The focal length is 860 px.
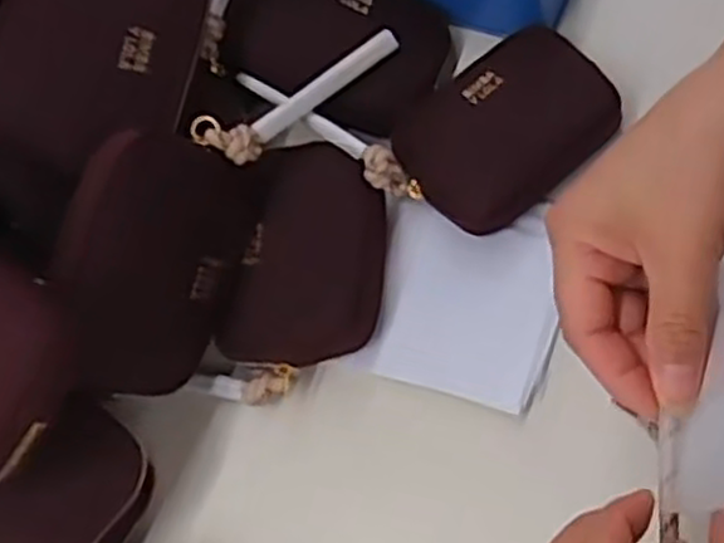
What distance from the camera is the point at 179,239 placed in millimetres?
438

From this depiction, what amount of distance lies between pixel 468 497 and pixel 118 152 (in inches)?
9.48

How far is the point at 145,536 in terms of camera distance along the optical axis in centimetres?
46.2

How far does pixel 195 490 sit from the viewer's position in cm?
46.3

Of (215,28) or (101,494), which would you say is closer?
(101,494)

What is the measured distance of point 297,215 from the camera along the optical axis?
46.3cm

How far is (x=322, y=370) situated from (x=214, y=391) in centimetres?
5.5

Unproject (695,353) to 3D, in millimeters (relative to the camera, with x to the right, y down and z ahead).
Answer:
(115, 29, 285)

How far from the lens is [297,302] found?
0.452 m

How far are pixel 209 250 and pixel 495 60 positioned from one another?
0.579 feet

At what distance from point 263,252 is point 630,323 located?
0.211 meters

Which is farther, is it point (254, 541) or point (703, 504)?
point (254, 541)

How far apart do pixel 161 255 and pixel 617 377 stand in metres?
0.225

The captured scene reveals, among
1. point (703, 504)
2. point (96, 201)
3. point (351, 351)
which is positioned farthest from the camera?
point (351, 351)

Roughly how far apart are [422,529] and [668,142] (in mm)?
265

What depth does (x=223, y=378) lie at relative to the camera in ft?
1.536

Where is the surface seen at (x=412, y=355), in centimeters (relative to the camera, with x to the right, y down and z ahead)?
(2.8, 4.2, 45.0)

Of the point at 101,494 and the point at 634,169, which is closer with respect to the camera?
the point at 634,169

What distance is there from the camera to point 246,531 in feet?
1.509

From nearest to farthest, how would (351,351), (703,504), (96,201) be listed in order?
(703,504), (96,201), (351,351)

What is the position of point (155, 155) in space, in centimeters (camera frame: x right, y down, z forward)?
(-8.9, -5.4, 42.4)

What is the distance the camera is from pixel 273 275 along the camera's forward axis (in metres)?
0.459

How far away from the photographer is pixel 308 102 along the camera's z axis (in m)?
0.465
